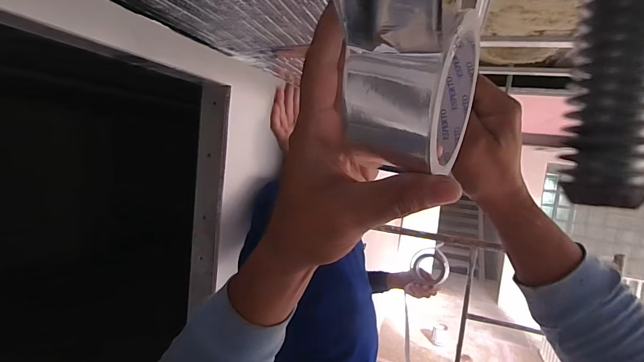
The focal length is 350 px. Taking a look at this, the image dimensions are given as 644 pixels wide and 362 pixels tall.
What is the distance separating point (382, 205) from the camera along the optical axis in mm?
191

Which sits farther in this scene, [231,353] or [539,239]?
[539,239]

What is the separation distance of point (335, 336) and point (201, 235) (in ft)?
1.439

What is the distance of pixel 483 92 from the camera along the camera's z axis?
30.3cm

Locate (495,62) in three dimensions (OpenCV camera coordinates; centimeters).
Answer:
(77.3, -52.9, 157.8)

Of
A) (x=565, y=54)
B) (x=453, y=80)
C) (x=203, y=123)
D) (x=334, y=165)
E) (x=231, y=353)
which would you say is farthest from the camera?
(x=565, y=54)

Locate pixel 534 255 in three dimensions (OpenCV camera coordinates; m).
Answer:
(0.190, 0.066, 0.317)

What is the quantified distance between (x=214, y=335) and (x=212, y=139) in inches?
24.60

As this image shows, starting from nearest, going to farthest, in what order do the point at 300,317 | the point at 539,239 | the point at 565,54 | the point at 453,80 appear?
1. the point at 453,80
2. the point at 539,239
3. the point at 300,317
4. the point at 565,54

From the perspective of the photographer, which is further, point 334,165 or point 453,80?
point 453,80

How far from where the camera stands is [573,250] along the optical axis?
0.315 metres

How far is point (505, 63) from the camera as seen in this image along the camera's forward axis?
156.7 centimetres

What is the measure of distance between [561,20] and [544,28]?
91 millimetres

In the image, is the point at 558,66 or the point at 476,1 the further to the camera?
the point at 558,66

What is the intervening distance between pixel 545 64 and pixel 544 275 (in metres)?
1.715

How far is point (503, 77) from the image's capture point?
5.278 feet

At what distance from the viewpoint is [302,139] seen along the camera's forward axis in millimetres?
211

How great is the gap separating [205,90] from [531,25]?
1.197 m

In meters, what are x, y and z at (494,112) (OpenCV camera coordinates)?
(0.144, -0.057, 0.296)

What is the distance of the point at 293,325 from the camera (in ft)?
3.083

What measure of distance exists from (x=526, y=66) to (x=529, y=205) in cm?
165.0

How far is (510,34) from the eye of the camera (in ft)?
4.515

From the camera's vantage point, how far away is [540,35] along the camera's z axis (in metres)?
1.363
